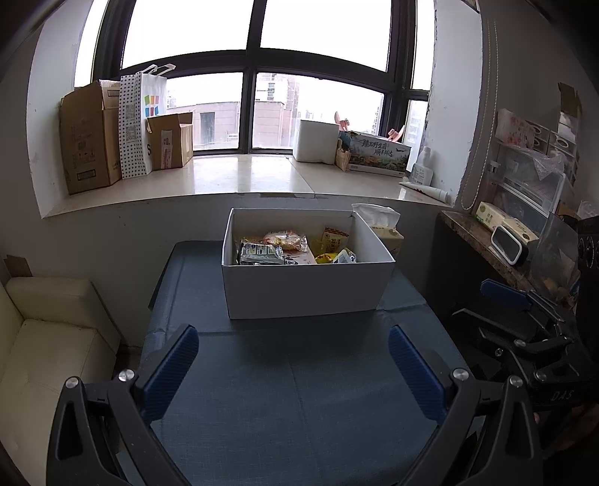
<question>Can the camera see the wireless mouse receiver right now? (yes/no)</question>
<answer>no</answer>
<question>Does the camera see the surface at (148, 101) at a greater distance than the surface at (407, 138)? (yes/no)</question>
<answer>no</answer>
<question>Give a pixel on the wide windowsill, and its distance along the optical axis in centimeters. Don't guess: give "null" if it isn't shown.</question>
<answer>(240, 175), 66.0 cm</answer>
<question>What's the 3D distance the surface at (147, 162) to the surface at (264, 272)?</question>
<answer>69.4 cm</answer>
